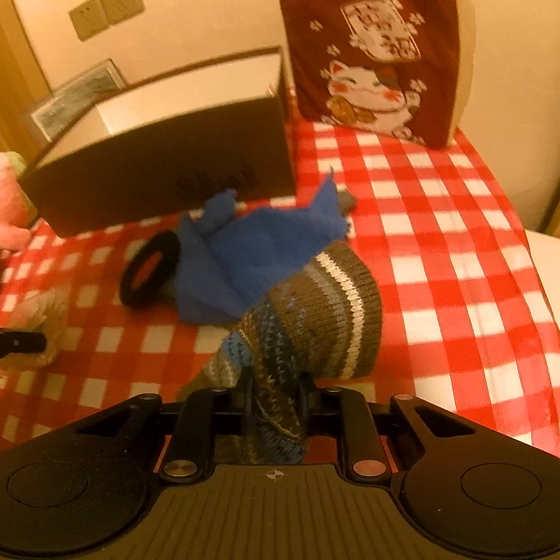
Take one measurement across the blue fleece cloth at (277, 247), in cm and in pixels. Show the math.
True span ≈ 13.9 cm
Opposite edges: (178, 264), (344, 237)
Apparent span = √((344 - 178)² + (264 - 237)²) = 168 px
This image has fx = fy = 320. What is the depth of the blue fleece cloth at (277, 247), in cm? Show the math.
Distance = focal length × true span / apparent span = 320 × 13.9 / 168 = 26.5 cm
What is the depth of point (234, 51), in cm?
48.6
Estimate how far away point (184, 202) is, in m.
0.34
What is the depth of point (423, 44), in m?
0.24
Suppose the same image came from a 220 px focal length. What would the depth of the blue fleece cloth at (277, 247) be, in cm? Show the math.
Distance = focal length × true span / apparent span = 220 × 13.9 / 168 = 18.2 cm
